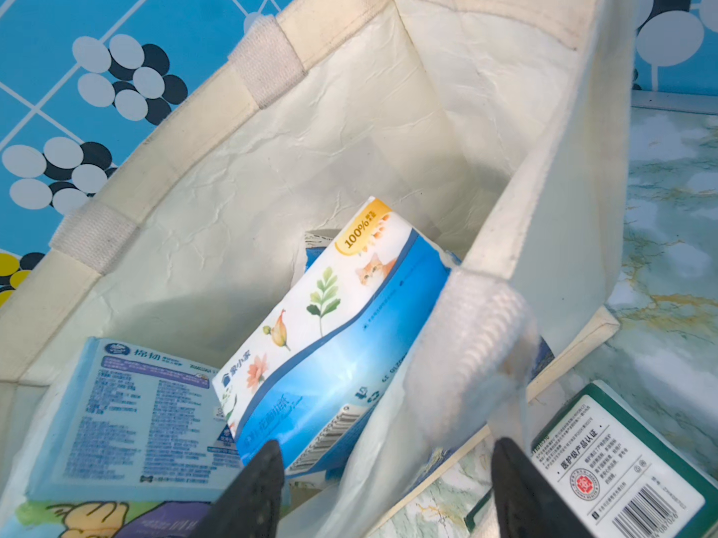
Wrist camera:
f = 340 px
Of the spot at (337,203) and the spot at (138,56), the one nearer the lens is the spot at (337,203).
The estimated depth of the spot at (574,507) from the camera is 8.5 inches.
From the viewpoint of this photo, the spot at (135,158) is 7.3 inches away.
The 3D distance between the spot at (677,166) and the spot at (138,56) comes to 25.2 inches.
